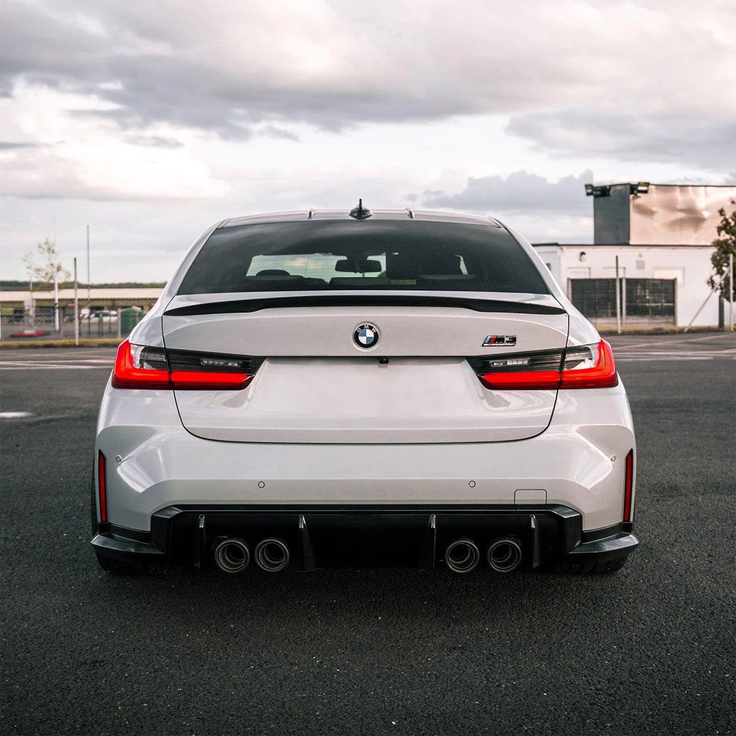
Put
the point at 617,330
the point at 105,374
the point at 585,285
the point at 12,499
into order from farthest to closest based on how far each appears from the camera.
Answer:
the point at 585,285, the point at 617,330, the point at 105,374, the point at 12,499

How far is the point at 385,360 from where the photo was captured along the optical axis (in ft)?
10.6

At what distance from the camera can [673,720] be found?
2729mm

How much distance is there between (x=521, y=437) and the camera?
3.21m

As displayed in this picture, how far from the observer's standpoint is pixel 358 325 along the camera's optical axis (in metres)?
3.20

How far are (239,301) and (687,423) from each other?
6680 millimetres

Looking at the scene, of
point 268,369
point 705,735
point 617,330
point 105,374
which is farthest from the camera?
point 617,330

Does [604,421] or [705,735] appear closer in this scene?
[705,735]

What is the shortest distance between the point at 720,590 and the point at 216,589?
210 cm

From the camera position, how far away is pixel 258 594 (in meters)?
3.94

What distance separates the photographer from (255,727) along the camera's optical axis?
2.69 meters

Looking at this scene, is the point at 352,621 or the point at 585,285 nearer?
the point at 352,621

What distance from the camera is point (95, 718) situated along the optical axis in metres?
2.75

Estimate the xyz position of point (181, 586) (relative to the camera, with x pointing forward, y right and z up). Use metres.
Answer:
(4.04, -0.79, -0.93)

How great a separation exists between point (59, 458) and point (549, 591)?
4.50 metres

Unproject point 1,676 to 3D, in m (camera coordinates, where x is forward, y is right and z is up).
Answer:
(3.06, -1.18, -0.99)

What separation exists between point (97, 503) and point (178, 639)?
0.57 meters

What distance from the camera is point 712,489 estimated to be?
19.5 ft

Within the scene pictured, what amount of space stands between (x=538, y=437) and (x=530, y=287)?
731 mm

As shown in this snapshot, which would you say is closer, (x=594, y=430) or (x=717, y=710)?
(x=717, y=710)

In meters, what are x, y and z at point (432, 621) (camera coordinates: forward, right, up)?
(3.61, 0.25, -0.96)

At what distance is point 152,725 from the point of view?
2.71m

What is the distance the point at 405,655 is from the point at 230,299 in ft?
4.52
